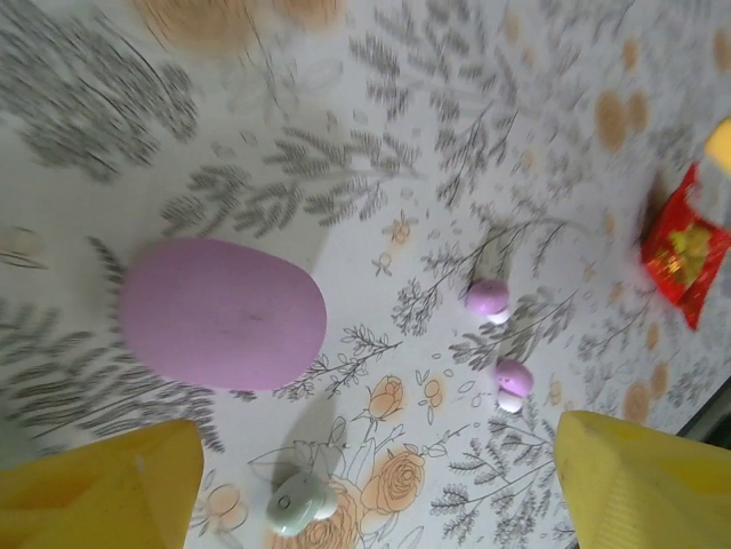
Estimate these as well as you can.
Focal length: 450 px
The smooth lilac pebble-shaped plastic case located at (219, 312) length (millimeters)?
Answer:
Looks like 59 mm.
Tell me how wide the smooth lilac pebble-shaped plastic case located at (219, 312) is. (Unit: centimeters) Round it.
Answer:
Maybe 4 cm.
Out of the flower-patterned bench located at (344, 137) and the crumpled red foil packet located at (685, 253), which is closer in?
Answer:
The flower-patterned bench is the nearer one.
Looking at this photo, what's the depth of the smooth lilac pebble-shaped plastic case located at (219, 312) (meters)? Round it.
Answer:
About 0.12 m from the camera.
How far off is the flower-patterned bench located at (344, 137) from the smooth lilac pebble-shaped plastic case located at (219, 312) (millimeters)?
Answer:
Straight line: 88 mm.
